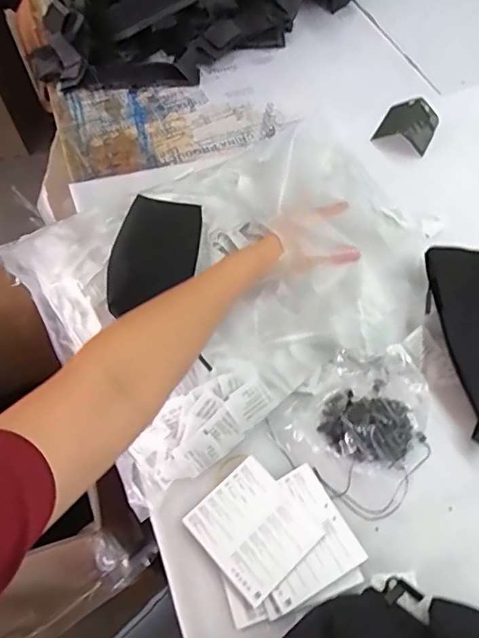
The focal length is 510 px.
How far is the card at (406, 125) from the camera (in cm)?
76.5
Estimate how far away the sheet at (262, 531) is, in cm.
47.5
